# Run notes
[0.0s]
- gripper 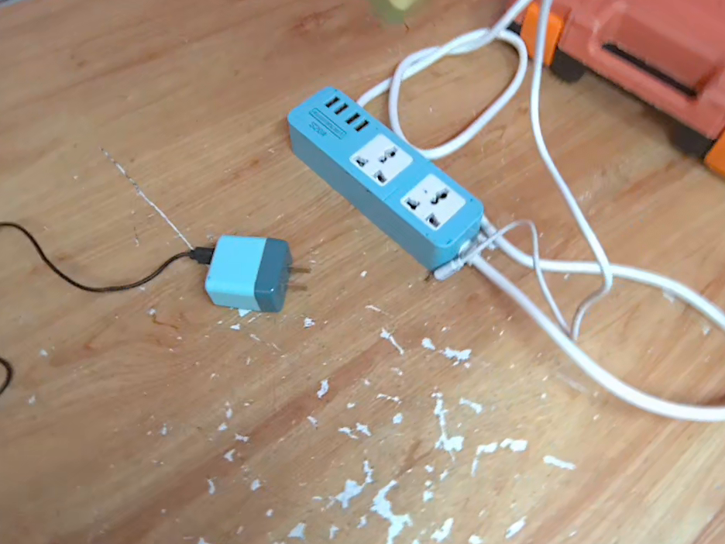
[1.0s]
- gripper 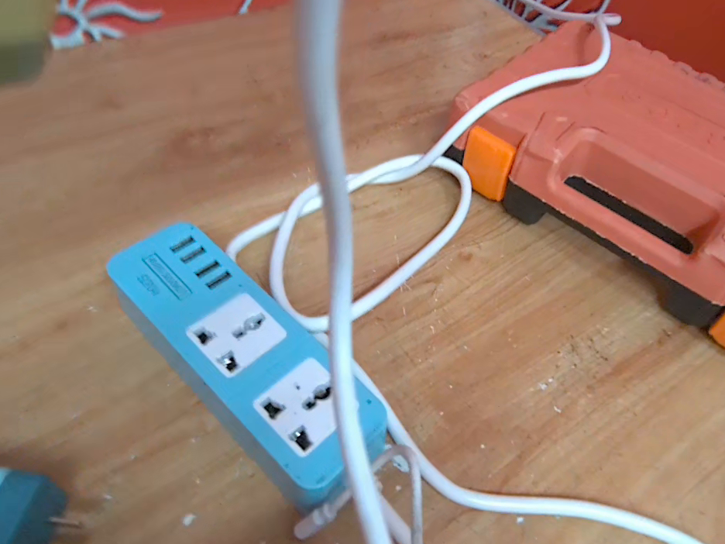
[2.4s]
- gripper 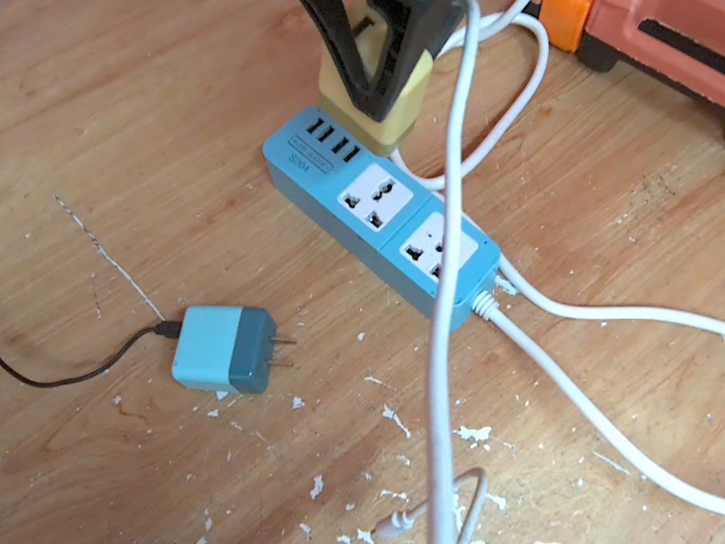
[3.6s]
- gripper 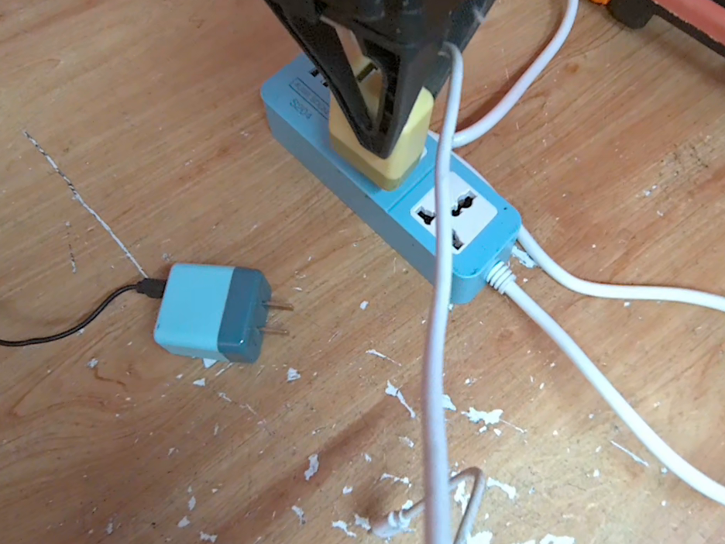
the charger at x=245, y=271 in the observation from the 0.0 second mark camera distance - 339 mm
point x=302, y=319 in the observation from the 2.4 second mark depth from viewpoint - 318 mm
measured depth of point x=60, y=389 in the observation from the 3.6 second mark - 276 mm
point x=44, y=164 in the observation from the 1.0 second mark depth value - 372 mm
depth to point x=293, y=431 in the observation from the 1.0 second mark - 220 mm
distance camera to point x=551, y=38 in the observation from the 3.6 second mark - 352 mm
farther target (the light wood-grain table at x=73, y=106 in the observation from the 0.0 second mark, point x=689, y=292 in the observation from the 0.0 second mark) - the light wood-grain table at x=73, y=106 in the observation from the 0.0 second mark
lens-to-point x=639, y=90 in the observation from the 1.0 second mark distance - 369 mm
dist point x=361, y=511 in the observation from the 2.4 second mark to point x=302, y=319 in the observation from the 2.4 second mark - 109 mm
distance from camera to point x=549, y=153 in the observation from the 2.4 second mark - 357 mm
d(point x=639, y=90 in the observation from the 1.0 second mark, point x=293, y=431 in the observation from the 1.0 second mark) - 332 mm
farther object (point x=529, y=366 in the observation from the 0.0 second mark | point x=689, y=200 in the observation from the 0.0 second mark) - point x=689, y=200 in the observation from the 0.0 second mark
